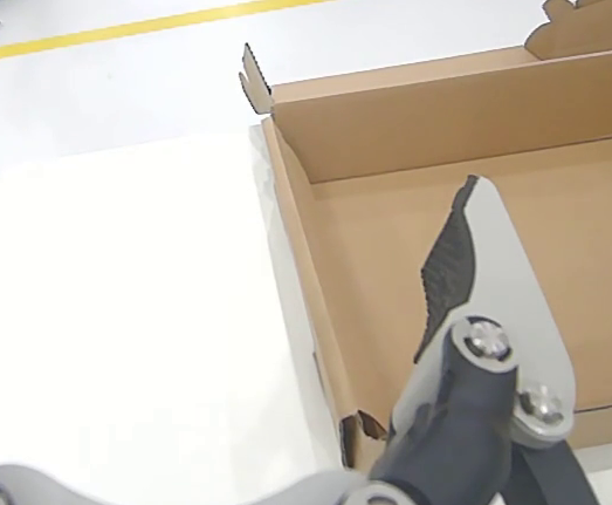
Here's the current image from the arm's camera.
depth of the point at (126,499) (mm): 293
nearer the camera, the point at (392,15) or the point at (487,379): point at (487,379)
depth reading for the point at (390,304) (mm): 358
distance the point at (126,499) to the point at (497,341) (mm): 258
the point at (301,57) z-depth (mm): 1738
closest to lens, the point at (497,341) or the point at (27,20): point at (497,341)
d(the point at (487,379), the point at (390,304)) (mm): 269
